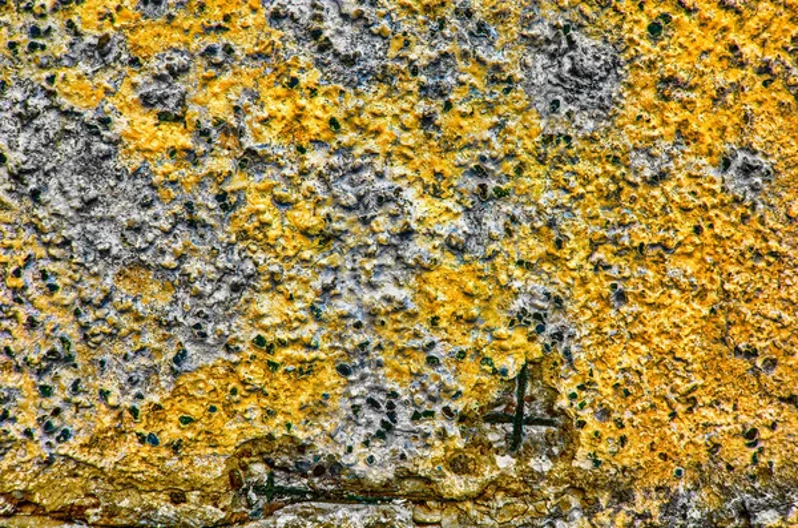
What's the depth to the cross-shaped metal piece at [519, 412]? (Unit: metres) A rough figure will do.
1.47
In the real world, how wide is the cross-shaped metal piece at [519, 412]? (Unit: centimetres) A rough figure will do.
12
